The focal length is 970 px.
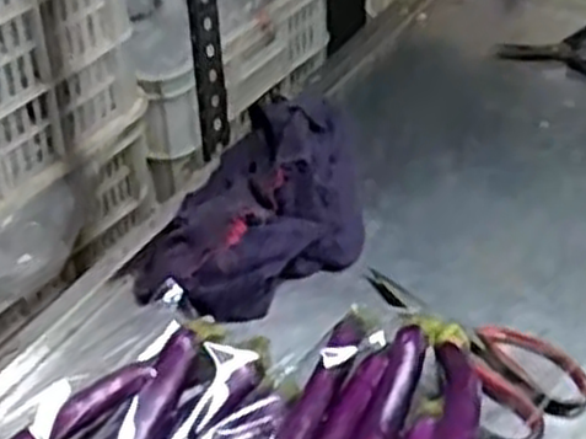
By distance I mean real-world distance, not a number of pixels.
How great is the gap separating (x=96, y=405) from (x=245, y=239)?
0.635 ft

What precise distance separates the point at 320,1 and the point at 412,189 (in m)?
0.674

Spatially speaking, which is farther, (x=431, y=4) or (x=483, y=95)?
(x=431, y=4)

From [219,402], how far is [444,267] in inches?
10.00

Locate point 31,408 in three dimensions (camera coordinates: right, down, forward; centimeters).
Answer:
(-16.9, 12.2, 63.6)

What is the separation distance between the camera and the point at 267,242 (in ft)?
2.620

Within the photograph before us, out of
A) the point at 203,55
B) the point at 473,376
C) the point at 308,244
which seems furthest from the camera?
the point at 203,55

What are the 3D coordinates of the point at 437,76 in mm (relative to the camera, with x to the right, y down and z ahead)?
(159, -156, 1057)

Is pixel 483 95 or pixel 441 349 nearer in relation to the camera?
pixel 441 349

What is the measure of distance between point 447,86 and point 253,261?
0.371m

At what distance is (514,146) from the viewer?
93.2 cm

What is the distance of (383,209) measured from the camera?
2.848ft

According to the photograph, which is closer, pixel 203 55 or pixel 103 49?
pixel 203 55

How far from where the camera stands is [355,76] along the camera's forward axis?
3.462ft

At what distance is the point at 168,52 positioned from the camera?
1498mm

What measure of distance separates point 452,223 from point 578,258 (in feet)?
0.364

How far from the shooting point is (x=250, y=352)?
0.664 m

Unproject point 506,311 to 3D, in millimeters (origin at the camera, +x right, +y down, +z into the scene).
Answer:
(167, 72, 763)

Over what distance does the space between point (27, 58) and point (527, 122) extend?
51.4 centimetres

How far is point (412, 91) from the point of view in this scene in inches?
40.93

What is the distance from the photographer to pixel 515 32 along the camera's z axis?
1.145 metres

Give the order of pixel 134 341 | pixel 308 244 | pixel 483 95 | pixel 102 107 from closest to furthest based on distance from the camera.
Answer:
pixel 134 341 → pixel 308 244 → pixel 483 95 → pixel 102 107

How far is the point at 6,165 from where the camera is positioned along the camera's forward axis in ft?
3.359
